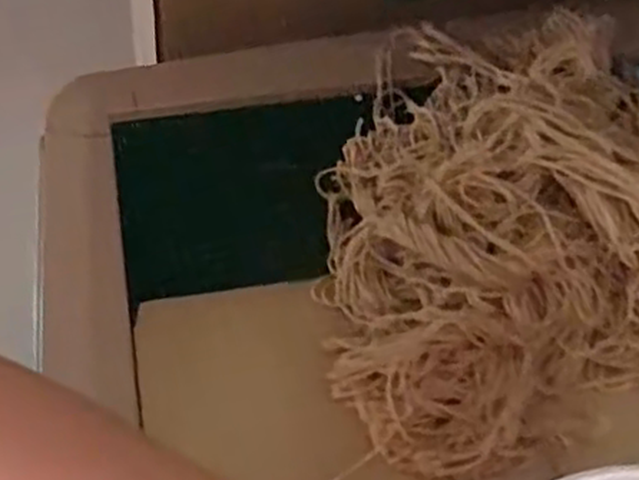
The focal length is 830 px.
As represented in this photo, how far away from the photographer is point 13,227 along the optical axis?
1.701 m

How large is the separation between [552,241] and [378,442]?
0.141 metres

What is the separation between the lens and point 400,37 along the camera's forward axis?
1.894 feet

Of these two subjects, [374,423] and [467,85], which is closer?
[374,423]

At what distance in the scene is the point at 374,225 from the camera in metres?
0.492

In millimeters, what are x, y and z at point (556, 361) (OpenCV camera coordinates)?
(129, 65, 496)

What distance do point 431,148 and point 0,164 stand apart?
1284 mm

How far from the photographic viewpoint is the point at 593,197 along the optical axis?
46.0cm

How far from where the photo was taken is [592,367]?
1.624ft

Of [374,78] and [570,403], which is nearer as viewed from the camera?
[570,403]

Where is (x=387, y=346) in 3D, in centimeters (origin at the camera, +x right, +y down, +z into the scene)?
(3.4, 5.4, 46.0)

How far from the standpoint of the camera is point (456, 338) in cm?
45.6

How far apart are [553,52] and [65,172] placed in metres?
0.325

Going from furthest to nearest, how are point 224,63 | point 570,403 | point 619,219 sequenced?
point 224,63, point 570,403, point 619,219

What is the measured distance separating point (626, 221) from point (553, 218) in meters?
0.036

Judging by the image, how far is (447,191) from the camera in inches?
18.52

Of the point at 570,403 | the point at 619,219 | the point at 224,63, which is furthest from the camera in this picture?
the point at 224,63

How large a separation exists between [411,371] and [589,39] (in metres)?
0.262

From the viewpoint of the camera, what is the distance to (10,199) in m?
1.631

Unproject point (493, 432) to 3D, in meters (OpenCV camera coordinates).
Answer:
(0.087, 0.096, 0.460)

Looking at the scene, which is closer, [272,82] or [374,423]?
[374,423]

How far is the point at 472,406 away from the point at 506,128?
0.154 metres

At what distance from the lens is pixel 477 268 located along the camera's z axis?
1.469ft
